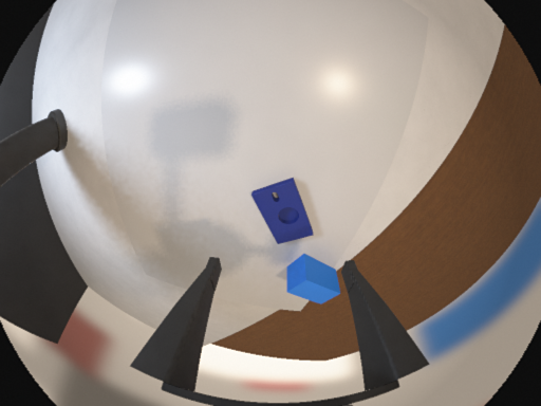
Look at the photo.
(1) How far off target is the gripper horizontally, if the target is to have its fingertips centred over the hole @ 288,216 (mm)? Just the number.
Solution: 11
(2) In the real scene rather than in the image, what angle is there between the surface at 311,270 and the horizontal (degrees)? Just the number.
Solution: 90
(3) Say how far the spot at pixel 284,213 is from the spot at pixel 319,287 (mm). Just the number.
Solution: 123
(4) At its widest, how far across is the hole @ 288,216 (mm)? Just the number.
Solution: 26
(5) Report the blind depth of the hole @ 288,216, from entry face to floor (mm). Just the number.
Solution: 7
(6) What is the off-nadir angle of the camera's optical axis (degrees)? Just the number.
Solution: 33
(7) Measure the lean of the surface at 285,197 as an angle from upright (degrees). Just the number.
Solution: 89
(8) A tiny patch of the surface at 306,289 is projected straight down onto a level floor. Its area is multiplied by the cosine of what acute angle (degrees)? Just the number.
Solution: 0
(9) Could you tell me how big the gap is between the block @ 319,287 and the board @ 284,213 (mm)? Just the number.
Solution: 41
